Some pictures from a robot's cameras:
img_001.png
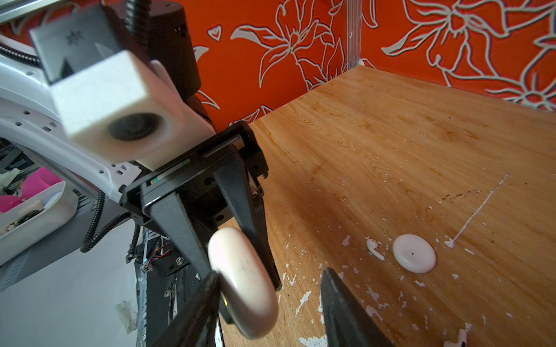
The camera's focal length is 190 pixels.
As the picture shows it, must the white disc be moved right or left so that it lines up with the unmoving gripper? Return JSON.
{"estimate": "left"}
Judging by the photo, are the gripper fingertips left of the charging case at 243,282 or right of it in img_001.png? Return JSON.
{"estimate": "right"}
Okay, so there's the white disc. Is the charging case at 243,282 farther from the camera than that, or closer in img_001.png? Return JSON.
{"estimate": "closer"}
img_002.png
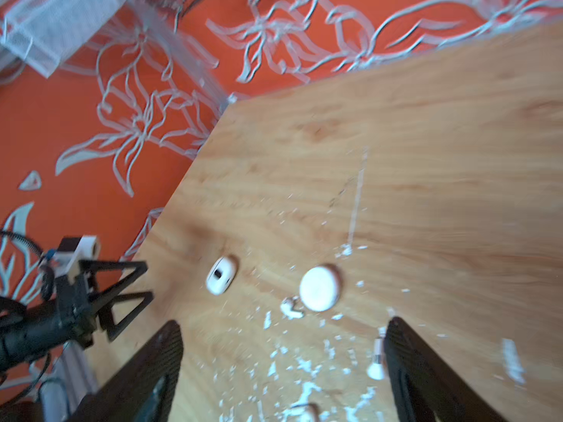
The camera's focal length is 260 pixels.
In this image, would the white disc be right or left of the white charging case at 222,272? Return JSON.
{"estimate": "right"}
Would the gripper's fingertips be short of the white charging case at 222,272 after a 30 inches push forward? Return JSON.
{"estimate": false}
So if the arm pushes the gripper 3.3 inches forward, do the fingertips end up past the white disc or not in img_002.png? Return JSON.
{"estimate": false}
